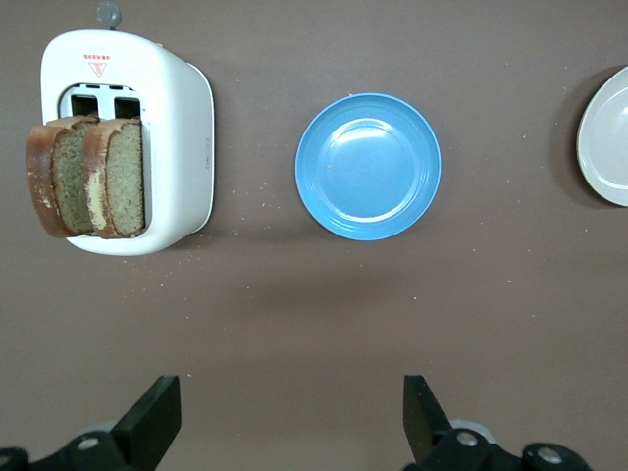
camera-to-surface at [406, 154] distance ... 527 mm.
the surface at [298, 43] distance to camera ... 501 mm.
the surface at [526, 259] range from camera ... 571 mm.
